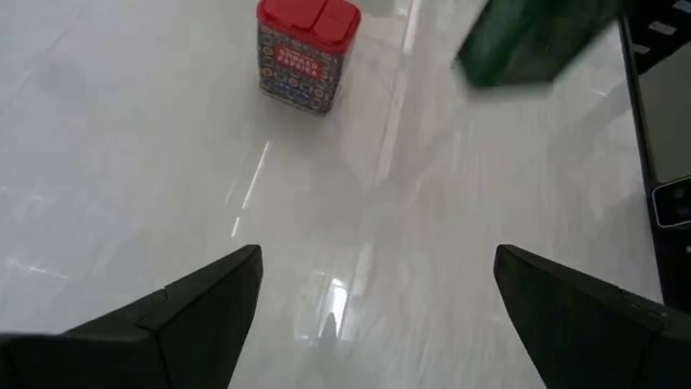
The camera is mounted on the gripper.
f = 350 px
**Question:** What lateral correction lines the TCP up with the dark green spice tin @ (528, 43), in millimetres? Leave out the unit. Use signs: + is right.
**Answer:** 65

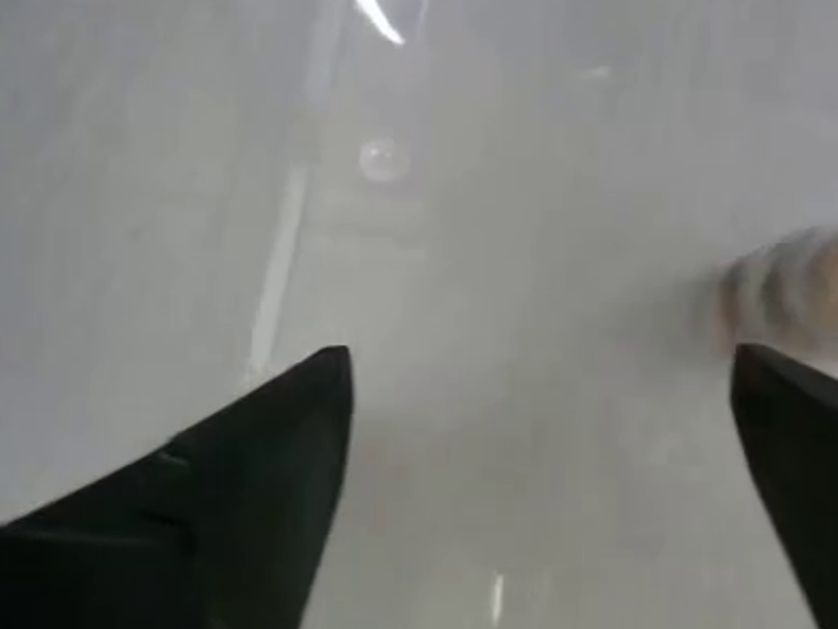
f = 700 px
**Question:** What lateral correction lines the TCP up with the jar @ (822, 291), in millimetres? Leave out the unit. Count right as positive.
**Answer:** 83

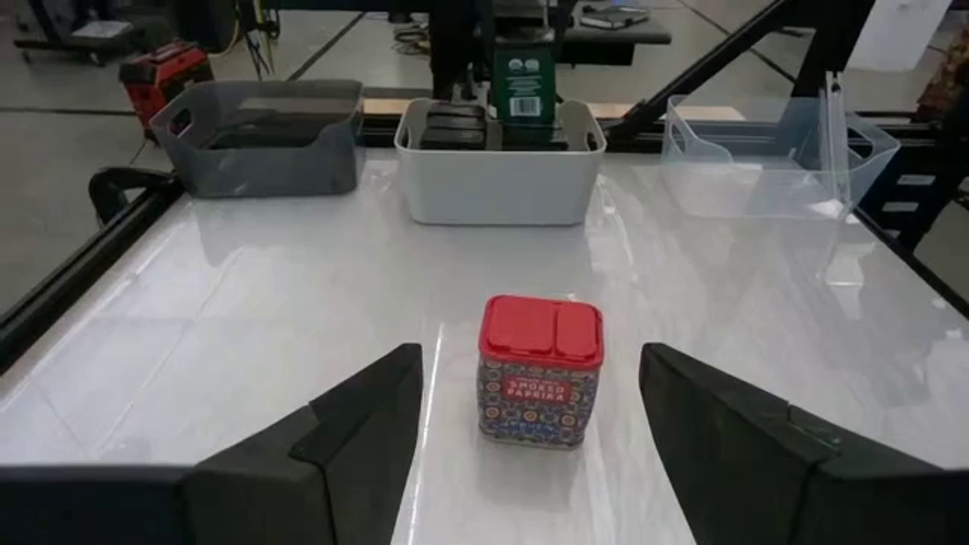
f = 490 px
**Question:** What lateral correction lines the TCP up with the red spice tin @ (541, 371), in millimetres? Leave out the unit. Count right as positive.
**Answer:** 16

